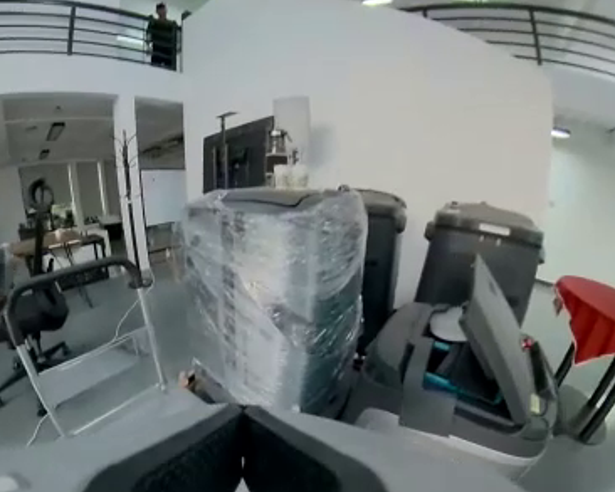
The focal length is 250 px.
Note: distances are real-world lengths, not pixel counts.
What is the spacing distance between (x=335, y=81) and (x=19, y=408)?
3287mm

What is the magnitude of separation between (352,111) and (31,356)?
2918 mm

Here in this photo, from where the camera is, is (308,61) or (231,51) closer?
(308,61)

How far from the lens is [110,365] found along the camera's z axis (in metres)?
0.699

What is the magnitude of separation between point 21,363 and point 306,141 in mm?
2674

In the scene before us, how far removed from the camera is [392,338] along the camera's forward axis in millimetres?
727

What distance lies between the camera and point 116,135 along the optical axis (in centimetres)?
255.4

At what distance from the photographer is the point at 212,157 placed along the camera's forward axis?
2.613 m

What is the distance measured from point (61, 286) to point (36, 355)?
173.7cm

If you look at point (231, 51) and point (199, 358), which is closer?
point (199, 358)

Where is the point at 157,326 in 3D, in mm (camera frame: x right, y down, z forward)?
(-1211, 649, 1757)

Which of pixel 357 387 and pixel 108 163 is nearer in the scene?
pixel 357 387

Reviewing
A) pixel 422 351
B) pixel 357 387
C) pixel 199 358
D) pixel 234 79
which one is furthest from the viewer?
pixel 234 79

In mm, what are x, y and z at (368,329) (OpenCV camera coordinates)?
(388, 502, 1528)

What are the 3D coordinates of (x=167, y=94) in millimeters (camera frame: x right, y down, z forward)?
(-1798, -2169, 2954)

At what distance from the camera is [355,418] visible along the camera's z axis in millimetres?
663

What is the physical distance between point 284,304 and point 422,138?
1.746m

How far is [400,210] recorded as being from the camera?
4.732ft

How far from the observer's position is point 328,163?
2.297 meters

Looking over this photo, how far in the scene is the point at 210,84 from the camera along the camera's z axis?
286.4cm

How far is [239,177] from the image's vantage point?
7.807ft

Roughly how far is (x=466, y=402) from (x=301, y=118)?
1.977m

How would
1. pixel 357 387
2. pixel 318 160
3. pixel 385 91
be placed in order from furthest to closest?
pixel 318 160, pixel 385 91, pixel 357 387
